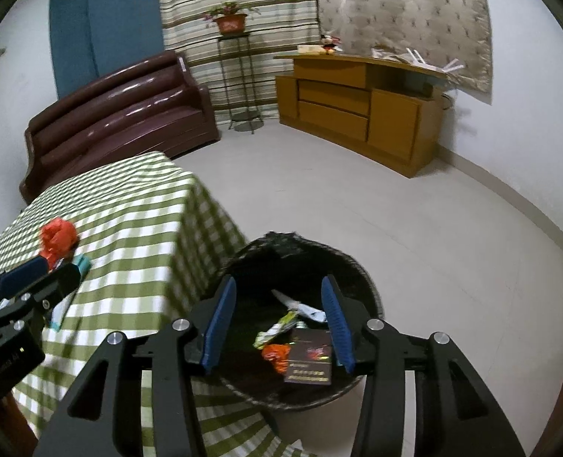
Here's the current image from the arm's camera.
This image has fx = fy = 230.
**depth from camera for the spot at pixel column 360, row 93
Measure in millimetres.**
1176 millimetres

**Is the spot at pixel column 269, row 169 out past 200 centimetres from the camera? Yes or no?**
no

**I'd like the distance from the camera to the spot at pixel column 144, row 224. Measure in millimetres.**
207 millimetres

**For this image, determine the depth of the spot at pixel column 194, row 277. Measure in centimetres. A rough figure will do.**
24 centimetres

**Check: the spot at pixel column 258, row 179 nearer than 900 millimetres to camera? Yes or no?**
no

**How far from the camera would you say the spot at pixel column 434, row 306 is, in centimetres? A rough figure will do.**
68 centimetres

